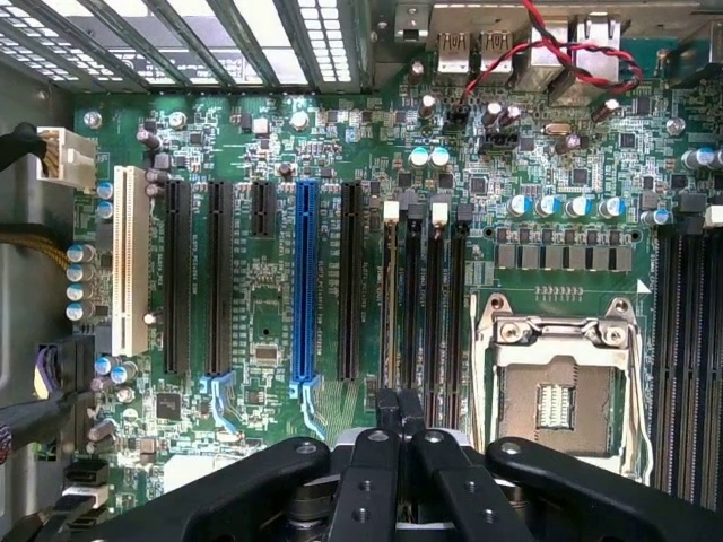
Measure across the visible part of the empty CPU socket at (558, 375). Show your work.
Actual size ≈ 6.0 cm
Edge pixels: (496, 372), (626, 379)
Size in pixels = √((626 - 496)² + (379 - 372)²) = 130 px
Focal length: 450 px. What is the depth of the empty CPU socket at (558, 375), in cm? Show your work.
Depth = focal length × actual size / size in pixels = 450 × 6.0 / 130 = 20.8 cm
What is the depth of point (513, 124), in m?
0.201
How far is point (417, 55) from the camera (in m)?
0.200
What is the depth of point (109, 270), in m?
0.212
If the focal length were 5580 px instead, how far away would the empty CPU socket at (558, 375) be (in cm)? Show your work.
Depth = focal length × actual size / size in pixels = 5580 × 6.0 / 130 = 257.5 cm
